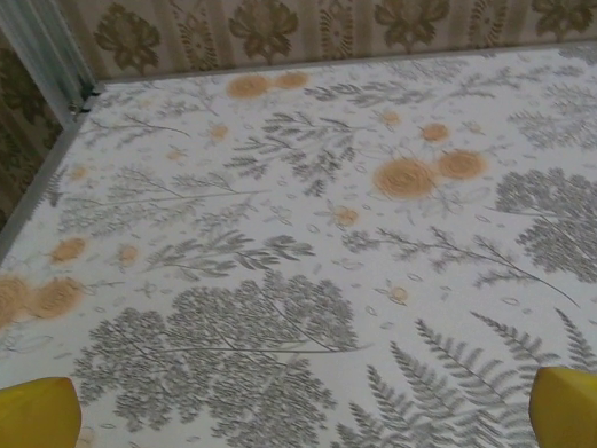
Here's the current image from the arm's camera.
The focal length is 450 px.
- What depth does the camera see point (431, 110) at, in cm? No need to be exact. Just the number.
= 36
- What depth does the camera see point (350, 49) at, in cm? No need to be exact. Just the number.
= 45
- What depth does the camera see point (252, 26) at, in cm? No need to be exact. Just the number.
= 44
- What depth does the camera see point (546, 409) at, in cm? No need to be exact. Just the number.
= 9
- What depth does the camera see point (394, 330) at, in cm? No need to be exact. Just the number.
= 24
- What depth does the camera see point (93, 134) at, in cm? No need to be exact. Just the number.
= 39
